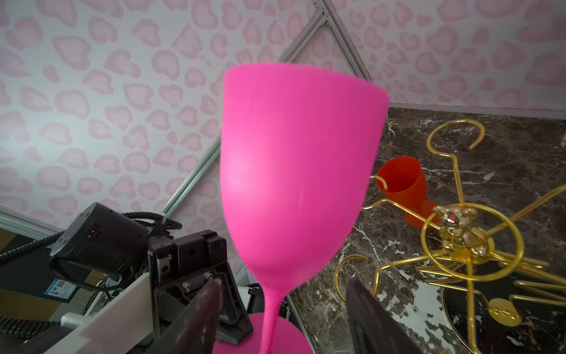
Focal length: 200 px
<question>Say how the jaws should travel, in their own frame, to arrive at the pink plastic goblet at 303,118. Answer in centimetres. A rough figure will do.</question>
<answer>Right by 1cm, up by 7cm and forward by 1cm.</answer>
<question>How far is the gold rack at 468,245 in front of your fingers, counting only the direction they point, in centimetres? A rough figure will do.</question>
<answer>6cm.</answer>
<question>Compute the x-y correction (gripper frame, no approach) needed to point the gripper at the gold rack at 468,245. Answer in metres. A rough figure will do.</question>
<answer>Right by 0.16m and down by 0.03m.</answer>
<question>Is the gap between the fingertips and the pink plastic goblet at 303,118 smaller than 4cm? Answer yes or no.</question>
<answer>No.</answer>
